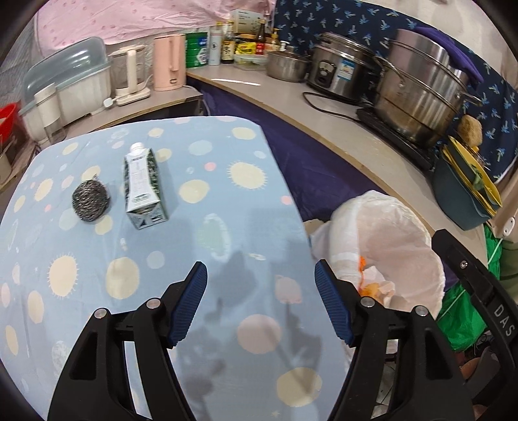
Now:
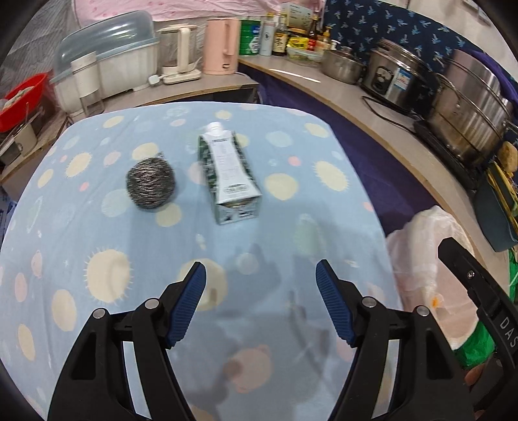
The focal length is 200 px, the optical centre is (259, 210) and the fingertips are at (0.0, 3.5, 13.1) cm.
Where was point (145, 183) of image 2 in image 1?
[82, 201]
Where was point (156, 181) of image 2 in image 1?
[89, 198]
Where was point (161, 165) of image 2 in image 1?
[93, 186]
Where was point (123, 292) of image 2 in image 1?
[72, 287]
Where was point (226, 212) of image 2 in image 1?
[137, 218]
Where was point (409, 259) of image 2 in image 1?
[329, 249]
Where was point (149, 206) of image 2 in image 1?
[89, 219]
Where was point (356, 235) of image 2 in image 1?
[267, 229]
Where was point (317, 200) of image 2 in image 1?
[226, 200]
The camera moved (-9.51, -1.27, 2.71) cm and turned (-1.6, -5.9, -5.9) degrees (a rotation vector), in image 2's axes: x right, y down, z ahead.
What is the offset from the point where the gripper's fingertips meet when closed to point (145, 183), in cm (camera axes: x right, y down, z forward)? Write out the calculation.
Match in image 1: (82, 201)
Lens distortion: too large to triangulate
Depth by eye ≈ 18.9 cm
Right of the camera ≈ -12.4 cm
Down from the camera ≈ -3.0 cm
Offset = (right, down, depth) - fingertips = (-12.4, -3.0, 18.9) - (0.0, 3.5, 13.1) = (-12.4, -6.5, 5.8) cm
Would the fingertips close on that exact spot? no
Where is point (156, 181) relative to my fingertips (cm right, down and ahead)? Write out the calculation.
Match in image 1: (89, 198)
Lens distortion: too large to triangulate
Depth by eye ≈ 19.5 cm
Right of the camera ≈ -11.2 cm
Down from the camera ≈ -3.2 cm
Offset = (right, down, depth) - fingertips = (-11.2, -3.2, 19.5) - (0.0, 3.5, 13.1) = (-11.2, -6.7, 6.4) cm
Would the fingertips close on that exact spot? no
